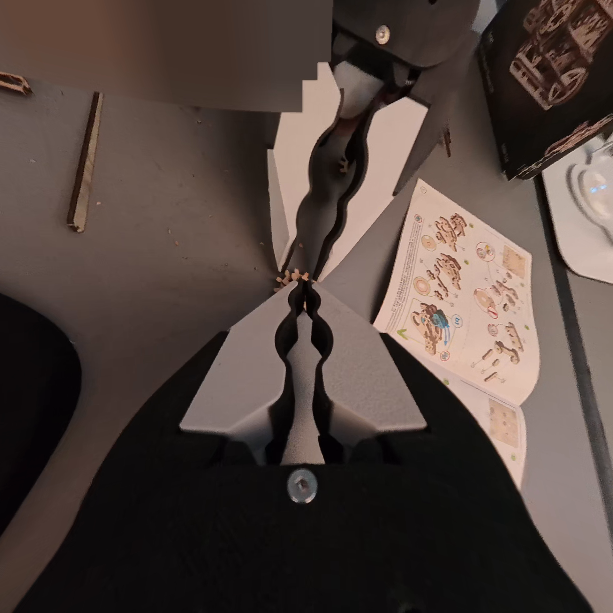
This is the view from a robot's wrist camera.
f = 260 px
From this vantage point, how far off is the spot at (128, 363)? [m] Roughly 0.129 m.
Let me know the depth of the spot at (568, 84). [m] Maybe 0.221 m.
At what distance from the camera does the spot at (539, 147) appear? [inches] I'd say 9.5 in.
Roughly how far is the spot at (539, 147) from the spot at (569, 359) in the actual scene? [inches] It comes to 7.8 in.
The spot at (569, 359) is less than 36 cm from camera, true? yes
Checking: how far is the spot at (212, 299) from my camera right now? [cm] Estimated at 14.9 cm.
